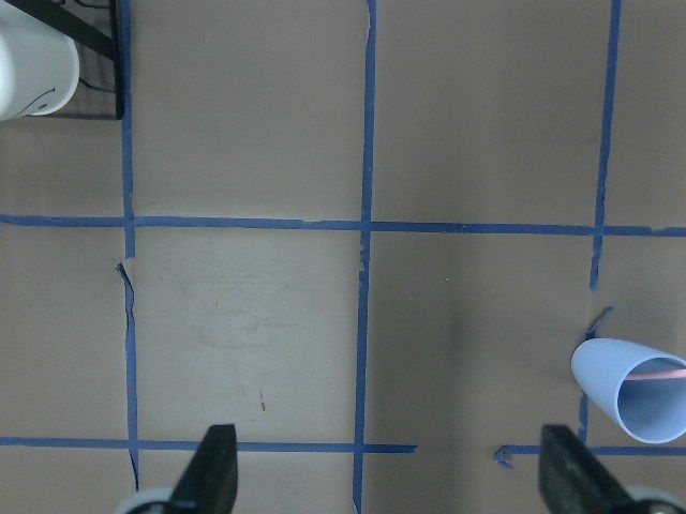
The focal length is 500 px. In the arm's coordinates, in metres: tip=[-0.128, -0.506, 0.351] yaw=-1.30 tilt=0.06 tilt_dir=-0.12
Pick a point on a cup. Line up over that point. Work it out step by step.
Cup: pixel (649, 407)
Where the gripper would land: (353, 294)
Offset right in the image: about 0.278 m
Offset up in the image: about -0.108 m
Image right, in the arm's axes = (cos(yaw), sin(yaw)) = (cos(-1.30), sin(-1.30)) = (0.267, -0.964)
Image up, in the arm's axes = (-sin(yaw), cos(yaw)) = (0.964, 0.267)
Move = offset right * image right + offset up * image up = 0.278 * (0.267, -0.964) + (-0.108) * (0.964, 0.267) = (-0.030, -0.297) m
Goal = tip + move = (-0.128, -0.506) + (-0.030, -0.297) = (-0.158, -0.803) m
Distance to move = sqrt((-0.030)^2 + (-0.297)^2) = 0.299 m
Lined up already (within 0.02 m)? 0.299 >= 0.02, so no
